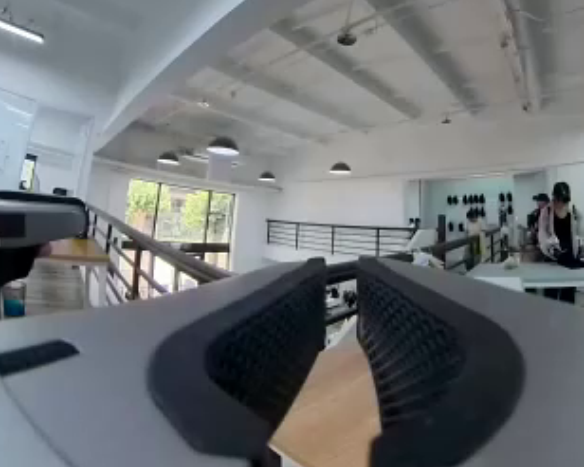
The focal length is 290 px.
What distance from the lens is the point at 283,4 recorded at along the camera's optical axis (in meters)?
1.035

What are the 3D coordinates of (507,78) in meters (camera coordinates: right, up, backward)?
(3.781, 2.449, -3.610)

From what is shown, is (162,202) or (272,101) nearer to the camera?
(272,101)

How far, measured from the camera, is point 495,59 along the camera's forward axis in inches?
123.30

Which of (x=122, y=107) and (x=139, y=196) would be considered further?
(x=139, y=196)

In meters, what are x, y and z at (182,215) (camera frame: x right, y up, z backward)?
(-3.249, 0.417, -8.712)

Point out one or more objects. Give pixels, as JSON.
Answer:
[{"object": "table", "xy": [334, 424]}]

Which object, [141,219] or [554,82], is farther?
[141,219]

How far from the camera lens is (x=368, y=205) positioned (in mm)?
7497

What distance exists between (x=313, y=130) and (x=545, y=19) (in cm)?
620.6

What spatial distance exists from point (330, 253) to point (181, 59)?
7.113m

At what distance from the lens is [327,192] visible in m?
8.140

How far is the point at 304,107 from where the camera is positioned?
19.114 ft

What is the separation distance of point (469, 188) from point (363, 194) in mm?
2766

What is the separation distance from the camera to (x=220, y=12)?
1212 millimetres

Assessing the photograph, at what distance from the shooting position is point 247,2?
1.049 metres

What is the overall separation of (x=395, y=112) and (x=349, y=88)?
5.455 ft

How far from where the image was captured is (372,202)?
24.345 feet
